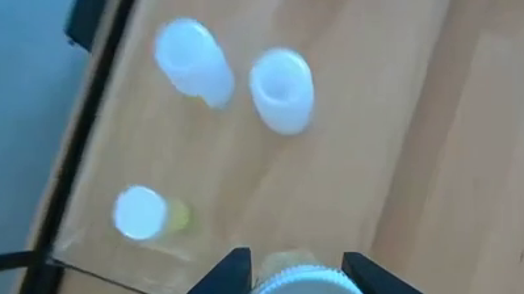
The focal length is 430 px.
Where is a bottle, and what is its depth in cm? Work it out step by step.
Pixel: (191, 61)
Endpoints: (172, 82), (218, 47)
Size in pixels = √((218 - 172)² + (82 - 47)²) = 58 px
Actual size ≈ 3.1 cm
Depth = focal length × actual size / size in pixels = 430 × 3.1 / 58 = 23.0 cm
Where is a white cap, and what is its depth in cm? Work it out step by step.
Pixel: (281, 76)
Endpoints: (251, 91), (313, 91)
Size in pixels = 313 - 251 = 62 px
Actual size ≈ 3.2 cm
Depth = focal length × actual size / size in pixels = 430 × 3.2 / 62 = 22.2 cm
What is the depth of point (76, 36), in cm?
72.3
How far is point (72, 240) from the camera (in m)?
0.280
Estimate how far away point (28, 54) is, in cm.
126.4
